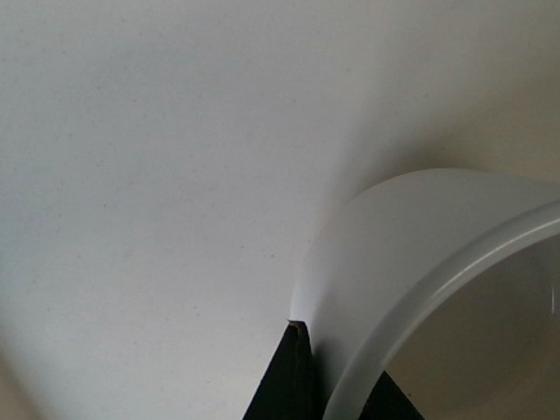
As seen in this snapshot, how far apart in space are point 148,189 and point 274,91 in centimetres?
5.0

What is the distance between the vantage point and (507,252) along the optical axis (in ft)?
0.211

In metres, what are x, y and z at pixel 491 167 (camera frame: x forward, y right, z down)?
(0.165, 0.067, -0.013)

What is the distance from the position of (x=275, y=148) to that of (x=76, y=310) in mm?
82

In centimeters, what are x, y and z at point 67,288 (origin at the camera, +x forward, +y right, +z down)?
(16.0, -6.8, 2.5)

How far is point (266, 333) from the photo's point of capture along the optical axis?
0.164 meters

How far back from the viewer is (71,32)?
15.7 cm

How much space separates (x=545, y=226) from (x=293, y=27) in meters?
0.116

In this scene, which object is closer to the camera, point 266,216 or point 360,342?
point 360,342

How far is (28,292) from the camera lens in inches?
6.27

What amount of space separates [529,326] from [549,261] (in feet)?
0.071

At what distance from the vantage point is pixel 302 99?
161mm

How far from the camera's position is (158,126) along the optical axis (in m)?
0.159

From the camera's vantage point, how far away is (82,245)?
0.160m

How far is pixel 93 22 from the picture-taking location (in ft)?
0.515

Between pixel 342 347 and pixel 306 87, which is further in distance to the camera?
pixel 306 87

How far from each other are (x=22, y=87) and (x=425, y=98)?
12.5 centimetres

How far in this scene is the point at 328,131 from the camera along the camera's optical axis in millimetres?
162

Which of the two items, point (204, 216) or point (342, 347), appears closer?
point (342, 347)

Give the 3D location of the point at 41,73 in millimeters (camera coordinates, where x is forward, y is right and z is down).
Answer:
(157, -73, -42)

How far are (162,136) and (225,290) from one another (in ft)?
0.172
